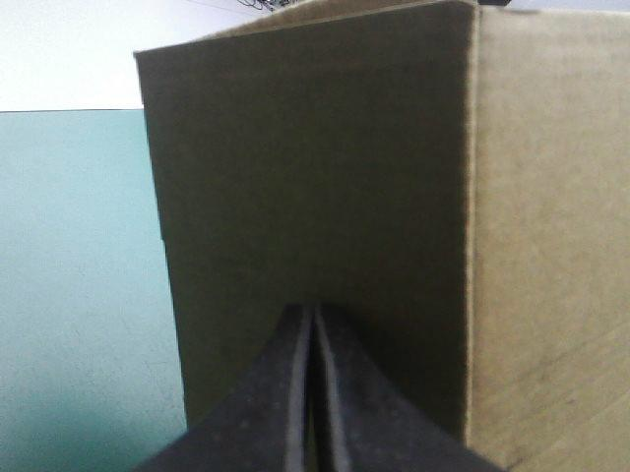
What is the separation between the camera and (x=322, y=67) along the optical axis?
0.097 m

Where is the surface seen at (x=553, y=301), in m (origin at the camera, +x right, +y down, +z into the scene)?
(0.054, 0.020, 0.109)

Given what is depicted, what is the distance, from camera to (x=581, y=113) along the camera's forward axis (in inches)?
3.94

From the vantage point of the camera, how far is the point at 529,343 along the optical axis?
0.106 meters

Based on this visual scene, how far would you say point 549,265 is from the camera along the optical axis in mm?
105

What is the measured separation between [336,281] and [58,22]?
833 mm

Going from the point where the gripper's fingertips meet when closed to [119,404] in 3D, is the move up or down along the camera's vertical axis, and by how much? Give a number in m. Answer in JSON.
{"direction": "down", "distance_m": 0.133}

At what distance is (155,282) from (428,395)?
46.2 centimetres

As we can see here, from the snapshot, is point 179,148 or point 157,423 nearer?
point 179,148

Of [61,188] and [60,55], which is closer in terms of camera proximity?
[61,188]

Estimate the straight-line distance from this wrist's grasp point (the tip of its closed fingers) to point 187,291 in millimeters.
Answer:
47

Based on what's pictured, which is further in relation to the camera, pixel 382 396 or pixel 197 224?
pixel 197 224

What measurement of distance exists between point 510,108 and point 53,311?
0.447 meters

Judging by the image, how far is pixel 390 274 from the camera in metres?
0.099

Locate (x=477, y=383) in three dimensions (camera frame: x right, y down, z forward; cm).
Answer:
(3.3, 3.4, 9.7)

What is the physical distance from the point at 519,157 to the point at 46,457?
406 millimetres

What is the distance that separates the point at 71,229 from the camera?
49.5 cm

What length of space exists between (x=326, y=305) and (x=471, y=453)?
5.5cm

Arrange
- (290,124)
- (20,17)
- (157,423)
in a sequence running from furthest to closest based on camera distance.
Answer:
(20,17)
(157,423)
(290,124)

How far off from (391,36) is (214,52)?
4.8cm

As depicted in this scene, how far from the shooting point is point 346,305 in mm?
108

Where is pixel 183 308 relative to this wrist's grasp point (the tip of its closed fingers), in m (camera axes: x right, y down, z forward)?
(-0.041, -0.002, 0.030)

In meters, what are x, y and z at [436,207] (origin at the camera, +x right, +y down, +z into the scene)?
(0.023, -0.001, 0.089)

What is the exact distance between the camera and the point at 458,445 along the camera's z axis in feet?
0.209

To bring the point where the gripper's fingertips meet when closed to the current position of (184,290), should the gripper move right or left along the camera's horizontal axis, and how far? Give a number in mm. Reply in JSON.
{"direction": "left", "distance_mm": 40}

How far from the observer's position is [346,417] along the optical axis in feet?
0.232

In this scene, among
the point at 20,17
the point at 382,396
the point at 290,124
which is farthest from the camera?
the point at 20,17
